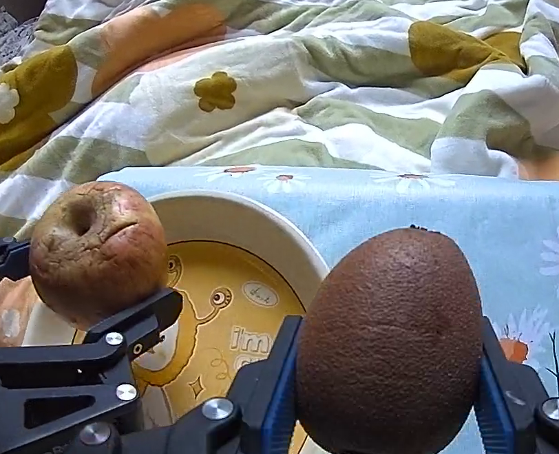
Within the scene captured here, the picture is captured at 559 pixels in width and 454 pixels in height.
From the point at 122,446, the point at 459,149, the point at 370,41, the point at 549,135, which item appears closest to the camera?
the point at 122,446

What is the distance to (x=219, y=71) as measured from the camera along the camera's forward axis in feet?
2.01

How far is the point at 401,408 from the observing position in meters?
0.08

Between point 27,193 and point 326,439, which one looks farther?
point 27,193

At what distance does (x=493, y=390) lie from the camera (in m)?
0.08

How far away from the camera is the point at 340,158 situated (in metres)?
0.47

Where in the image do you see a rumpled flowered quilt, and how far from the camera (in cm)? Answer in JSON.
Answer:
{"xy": [348, 63], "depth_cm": 59.1}

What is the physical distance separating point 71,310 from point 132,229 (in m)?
0.05

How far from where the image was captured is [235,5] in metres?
0.71

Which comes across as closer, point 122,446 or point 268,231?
point 122,446

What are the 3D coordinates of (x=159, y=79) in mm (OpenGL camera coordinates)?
(-201, 228, -628)

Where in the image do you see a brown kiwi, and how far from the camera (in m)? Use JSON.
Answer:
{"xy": [392, 348], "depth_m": 0.087}

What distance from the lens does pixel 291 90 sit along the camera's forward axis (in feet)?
1.96

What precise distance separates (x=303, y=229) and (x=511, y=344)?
13.7 cm

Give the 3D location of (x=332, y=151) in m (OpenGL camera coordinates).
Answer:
(0.061, 0.088, -0.486)

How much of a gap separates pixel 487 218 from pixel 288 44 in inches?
18.80

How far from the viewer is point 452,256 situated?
0.10 meters

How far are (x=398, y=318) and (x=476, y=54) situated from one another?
22.50 inches

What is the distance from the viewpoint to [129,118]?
1.983ft
